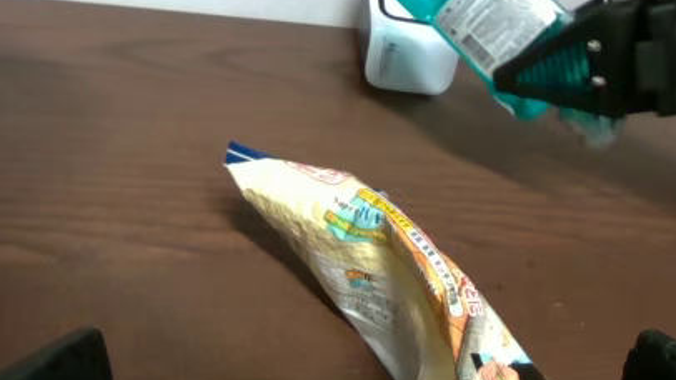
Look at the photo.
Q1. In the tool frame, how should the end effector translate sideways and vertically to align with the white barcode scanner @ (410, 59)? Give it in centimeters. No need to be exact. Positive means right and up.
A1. 4, -6

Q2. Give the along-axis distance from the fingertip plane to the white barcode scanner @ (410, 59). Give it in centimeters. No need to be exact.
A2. 42

